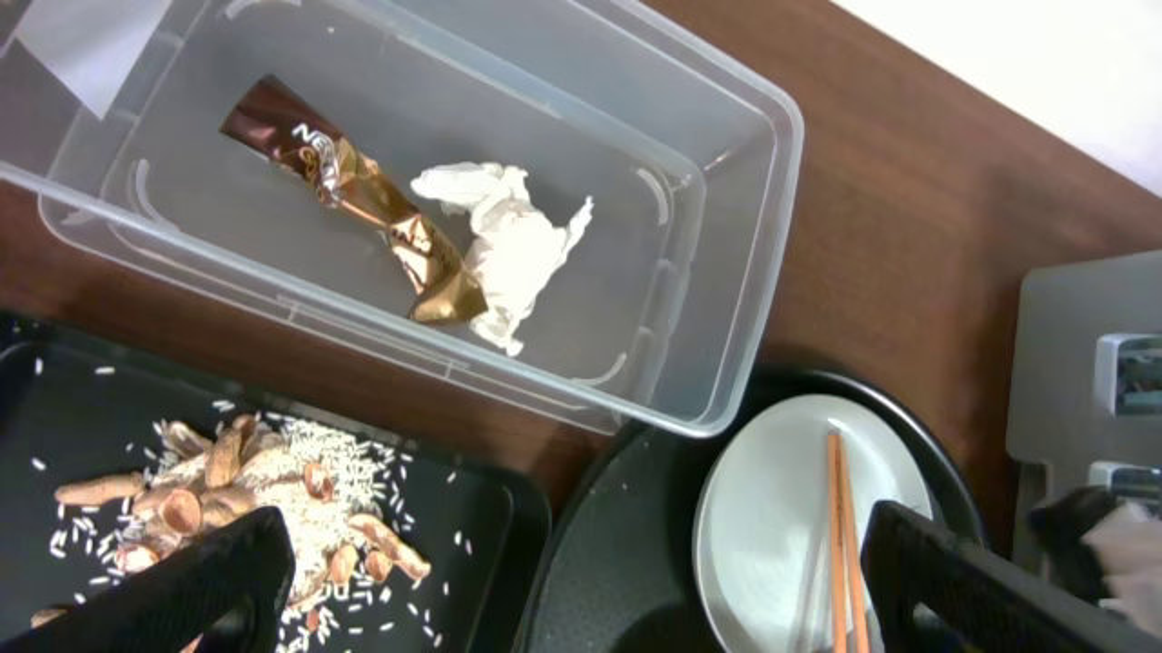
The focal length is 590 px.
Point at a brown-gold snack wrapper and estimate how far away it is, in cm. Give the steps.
Location: (273, 124)
Endpoints: (245, 95), (470, 316)
Size in pixels = sqrt((470 - 245)^2 + (316 - 95)^2) = 315 px
Physical size: about 14.4 cm
Depth = focal length * physical size / size in pixels = 590 * 14.4 / 315 = 27.0 cm
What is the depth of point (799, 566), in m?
0.386
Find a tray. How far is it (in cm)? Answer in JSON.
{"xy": [75, 410], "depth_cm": 26.6}
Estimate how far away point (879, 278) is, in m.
0.453
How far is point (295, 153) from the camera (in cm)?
28.0
